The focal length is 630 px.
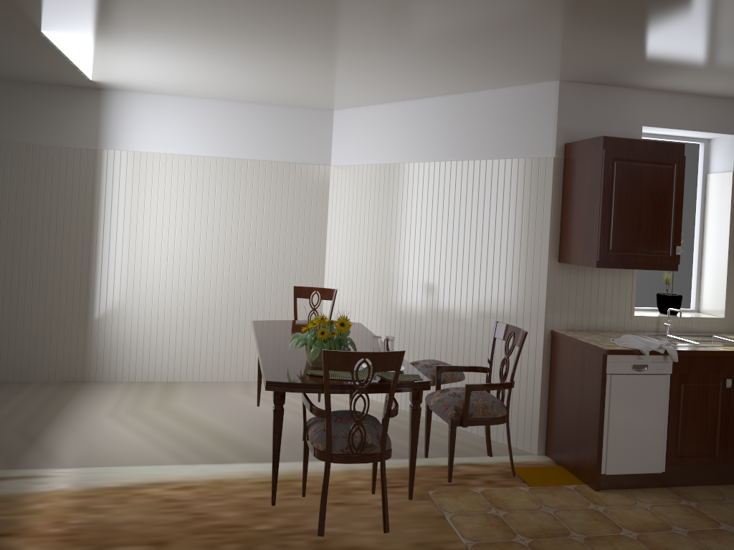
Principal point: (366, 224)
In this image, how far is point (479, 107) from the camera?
4579mm

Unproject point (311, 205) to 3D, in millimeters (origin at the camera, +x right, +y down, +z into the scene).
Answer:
(-497, -172, 5671)

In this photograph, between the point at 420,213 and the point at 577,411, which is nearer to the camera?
the point at 577,411

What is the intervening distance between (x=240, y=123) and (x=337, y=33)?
2.38 meters

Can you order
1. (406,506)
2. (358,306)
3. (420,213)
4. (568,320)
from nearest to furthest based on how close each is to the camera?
(406,506) → (568,320) → (420,213) → (358,306)

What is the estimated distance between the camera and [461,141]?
4.68 m

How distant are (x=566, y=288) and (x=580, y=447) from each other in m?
0.99

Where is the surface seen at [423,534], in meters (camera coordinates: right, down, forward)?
(0.27, 1.47, 2.99)

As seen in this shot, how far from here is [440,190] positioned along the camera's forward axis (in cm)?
479

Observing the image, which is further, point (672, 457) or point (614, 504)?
point (672, 457)

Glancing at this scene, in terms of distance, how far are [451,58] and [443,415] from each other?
79.6 inches

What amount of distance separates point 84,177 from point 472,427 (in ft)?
12.1

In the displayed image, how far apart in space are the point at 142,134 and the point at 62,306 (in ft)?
5.14

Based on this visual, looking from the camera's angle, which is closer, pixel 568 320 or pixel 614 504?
pixel 614 504

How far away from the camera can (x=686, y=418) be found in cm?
369

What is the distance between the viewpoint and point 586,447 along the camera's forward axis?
368 centimetres

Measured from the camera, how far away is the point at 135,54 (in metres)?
4.04

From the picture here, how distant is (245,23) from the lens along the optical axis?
10.7 ft

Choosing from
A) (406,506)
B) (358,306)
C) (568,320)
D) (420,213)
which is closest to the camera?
(406,506)

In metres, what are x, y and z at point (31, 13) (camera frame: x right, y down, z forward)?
(-1.74, -1.10, 3.30)

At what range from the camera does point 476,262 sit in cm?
453

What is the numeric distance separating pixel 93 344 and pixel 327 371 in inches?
139

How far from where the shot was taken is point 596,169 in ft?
12.4
